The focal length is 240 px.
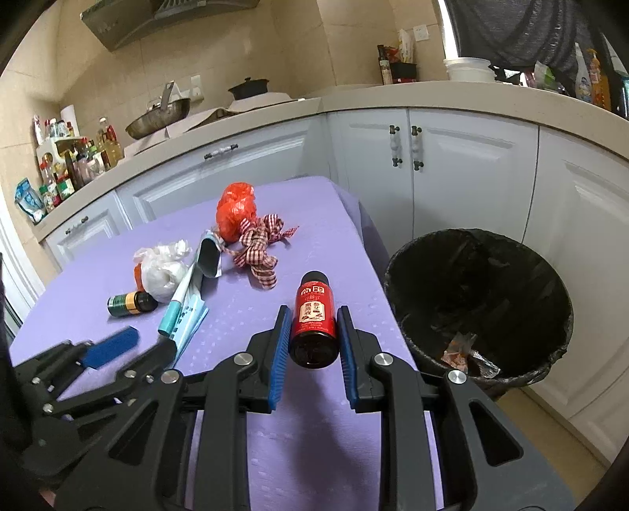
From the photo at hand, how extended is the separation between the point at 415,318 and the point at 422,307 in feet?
0.100

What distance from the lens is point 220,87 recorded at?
0.994 metres

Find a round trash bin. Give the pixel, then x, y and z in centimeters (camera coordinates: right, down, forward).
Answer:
(480,299), at (29.1, 7.9, 34.9)

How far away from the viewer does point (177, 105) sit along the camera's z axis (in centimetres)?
71.0

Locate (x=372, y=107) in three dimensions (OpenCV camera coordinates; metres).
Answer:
(0.167, -0.426, 0.597)

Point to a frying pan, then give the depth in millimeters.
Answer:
(159, 118), 681 millimeters

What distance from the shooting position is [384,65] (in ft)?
2.499

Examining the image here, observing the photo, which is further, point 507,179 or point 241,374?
point 507,179

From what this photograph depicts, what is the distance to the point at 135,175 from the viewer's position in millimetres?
592

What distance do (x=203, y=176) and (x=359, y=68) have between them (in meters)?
0.794

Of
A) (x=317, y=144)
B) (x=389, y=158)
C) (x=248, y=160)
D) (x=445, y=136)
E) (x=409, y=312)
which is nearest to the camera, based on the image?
(x=409, y=312)

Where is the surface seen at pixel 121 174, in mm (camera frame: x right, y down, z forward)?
(-613, -253, 555)

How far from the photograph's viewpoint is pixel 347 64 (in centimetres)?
78.9

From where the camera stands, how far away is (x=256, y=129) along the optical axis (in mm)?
727

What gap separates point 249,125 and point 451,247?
27.38 inches

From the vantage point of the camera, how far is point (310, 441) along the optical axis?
0.311 ft

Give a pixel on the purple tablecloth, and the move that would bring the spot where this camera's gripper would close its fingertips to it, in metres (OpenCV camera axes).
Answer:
[307, 432], offset (-0.005, 0.055, -0.030)

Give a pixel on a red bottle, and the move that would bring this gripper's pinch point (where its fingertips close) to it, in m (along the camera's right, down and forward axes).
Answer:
[315, 320], offset (-0.001, -0.006, -0.022)

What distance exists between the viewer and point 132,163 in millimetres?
562

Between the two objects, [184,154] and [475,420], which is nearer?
[475,420]

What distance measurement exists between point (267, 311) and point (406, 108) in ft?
1.916
